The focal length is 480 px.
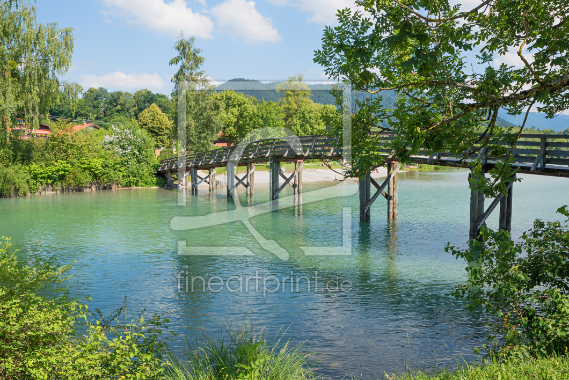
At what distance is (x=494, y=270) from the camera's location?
19.3 ft

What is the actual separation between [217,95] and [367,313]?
46.2m

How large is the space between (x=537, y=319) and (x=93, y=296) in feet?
28.0

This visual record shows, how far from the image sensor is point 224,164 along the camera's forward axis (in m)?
32.5

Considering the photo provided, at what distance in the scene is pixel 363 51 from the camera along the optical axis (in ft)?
15.1

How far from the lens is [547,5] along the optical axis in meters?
5.37

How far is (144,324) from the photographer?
543 centimetres

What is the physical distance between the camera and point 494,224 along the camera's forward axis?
19684mm

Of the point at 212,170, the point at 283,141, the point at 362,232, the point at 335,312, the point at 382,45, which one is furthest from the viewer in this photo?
the point at 212,170

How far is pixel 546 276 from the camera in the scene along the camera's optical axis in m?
5.69

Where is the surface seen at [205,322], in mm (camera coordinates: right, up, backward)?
(-1441, -2419, -8680)

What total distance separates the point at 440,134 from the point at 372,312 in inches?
213

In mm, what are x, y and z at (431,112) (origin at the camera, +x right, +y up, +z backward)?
(1495, 786, -4934)

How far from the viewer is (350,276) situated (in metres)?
12.1

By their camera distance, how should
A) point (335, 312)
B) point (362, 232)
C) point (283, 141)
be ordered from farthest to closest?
point (283, 141)
point (362, 232)
point (335, 312)

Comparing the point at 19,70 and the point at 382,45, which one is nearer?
the point at 382,45

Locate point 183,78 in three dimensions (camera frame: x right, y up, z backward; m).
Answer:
(-8.60, 9.52, -40.39)

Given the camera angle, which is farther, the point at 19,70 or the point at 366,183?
the point at 19,70

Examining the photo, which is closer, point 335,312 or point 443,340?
point 443,340

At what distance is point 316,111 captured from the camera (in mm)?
62645

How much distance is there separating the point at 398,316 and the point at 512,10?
18.9 ft

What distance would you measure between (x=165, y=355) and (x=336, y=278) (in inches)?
242

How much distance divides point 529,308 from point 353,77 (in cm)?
327
